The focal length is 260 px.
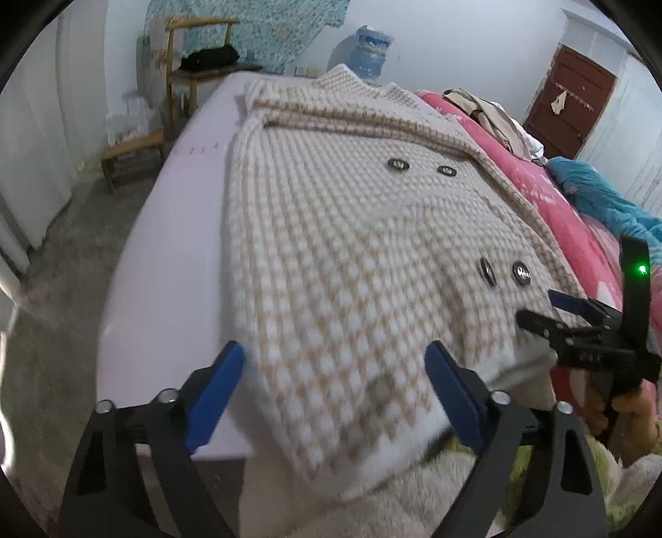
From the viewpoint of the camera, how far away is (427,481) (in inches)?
3.95

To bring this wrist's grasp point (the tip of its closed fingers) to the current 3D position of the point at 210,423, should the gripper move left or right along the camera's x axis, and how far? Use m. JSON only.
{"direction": "left", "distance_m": 0.042}

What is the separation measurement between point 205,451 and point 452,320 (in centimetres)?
18.0

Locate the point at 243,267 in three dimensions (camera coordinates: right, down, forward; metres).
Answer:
(-0.052, -0.007, 0.145)

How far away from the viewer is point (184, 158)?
227 millimetres

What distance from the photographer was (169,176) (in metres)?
0.206

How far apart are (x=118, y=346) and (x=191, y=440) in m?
0.108

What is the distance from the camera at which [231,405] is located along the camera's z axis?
119 mm

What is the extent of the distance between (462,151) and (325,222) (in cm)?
37.2

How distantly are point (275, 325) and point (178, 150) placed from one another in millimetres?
256

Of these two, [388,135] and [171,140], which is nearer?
[388,135]

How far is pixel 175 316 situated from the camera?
0.136 m

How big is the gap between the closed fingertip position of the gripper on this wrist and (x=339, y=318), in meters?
0.015

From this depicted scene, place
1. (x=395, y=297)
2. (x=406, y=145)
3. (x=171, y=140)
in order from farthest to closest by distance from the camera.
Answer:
(x=171, y=140), (x=406, y=145), (x=395, y=297)

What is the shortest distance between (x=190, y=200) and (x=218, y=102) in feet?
0.955

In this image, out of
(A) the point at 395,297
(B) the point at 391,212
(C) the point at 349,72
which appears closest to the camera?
(A) the point at 395,297

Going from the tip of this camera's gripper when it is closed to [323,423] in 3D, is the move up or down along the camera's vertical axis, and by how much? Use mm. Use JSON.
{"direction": "down", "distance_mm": 35}

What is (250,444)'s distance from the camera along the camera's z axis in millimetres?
110

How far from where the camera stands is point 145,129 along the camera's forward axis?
91.5cm

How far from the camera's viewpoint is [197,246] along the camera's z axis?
0.167m

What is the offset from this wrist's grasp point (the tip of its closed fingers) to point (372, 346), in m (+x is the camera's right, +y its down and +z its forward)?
(0.022, 0.000, -0.003)

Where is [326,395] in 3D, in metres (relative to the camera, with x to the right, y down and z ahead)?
(-0.002, 0.056, 0.115)

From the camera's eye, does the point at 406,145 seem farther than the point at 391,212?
Yes

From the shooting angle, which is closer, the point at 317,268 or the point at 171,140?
the point at 317,268

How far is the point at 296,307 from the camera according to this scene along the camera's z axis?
0.454 ft

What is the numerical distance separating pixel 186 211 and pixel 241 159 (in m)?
0.074

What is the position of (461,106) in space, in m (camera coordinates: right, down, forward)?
(0.418, -0.549, 0.599)
